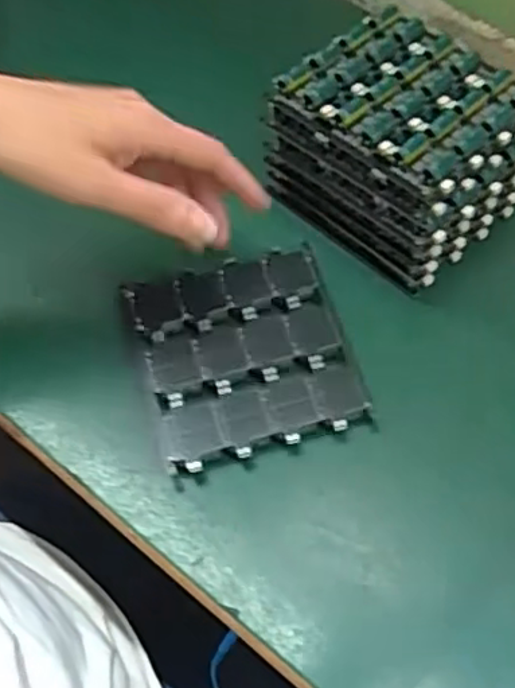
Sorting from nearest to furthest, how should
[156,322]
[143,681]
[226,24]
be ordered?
[156,322] → [143,681] → [226,24]

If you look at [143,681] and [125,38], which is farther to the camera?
[125,38]

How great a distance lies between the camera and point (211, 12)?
0.703 meters

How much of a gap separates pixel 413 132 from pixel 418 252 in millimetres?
62

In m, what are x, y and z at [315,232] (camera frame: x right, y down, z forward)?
(0.039, -0.065, 0.476)

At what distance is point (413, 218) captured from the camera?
41.1cm

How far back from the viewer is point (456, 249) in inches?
17.50

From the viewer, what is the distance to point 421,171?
1.323 feet

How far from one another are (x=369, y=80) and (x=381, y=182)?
6.6 centimetres

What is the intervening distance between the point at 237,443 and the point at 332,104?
7.76 inches

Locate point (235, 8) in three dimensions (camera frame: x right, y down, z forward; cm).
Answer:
(-1.0, -27.0, 69.1)

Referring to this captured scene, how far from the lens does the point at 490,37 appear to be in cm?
58.4

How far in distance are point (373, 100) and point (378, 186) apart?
49mm

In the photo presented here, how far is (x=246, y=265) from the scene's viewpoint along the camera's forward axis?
1.484 feet

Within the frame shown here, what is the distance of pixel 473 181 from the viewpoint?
419 mm

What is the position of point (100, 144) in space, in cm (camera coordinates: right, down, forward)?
(-6.9, -8.9, 38.8)

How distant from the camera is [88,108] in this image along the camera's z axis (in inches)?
15.16

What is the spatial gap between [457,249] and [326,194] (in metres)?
0.083

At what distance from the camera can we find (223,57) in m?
0.713

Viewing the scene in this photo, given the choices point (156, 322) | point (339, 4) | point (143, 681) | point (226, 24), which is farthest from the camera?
point (226, 24)

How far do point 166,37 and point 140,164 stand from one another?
35.1 centimetres

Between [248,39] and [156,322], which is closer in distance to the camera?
[156,322]

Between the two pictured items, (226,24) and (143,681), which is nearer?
(143,681)
